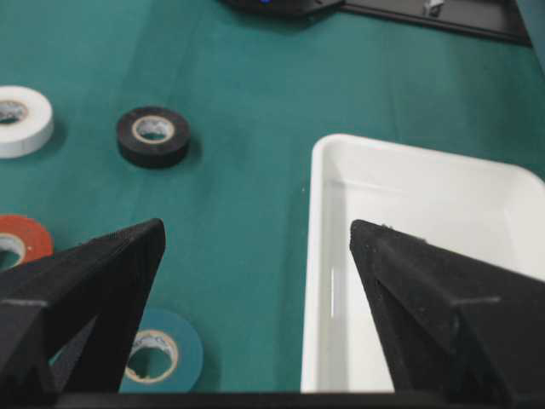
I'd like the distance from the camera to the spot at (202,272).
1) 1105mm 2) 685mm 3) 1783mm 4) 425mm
4

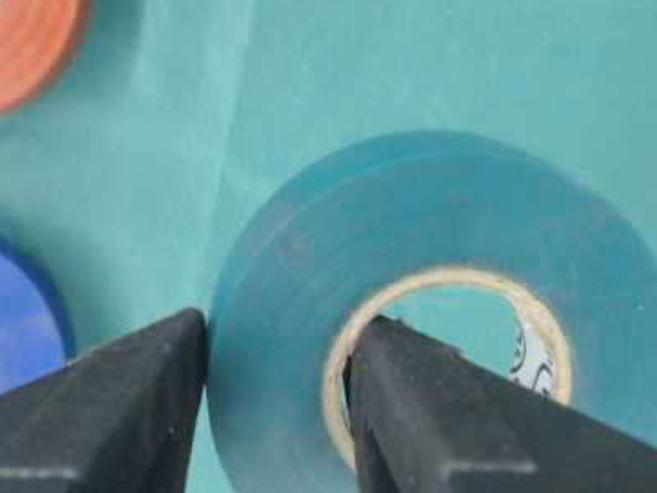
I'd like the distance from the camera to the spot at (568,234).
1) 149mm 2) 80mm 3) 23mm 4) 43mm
1

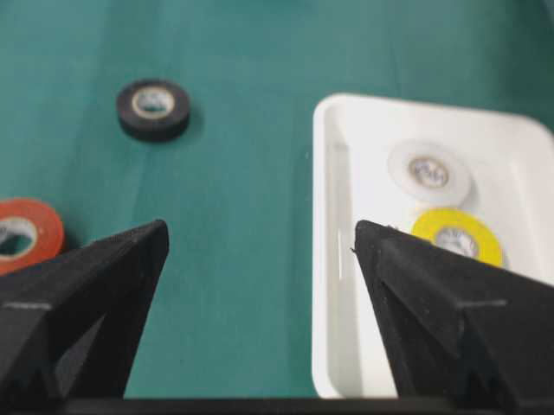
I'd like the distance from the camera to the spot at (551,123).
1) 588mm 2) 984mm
1

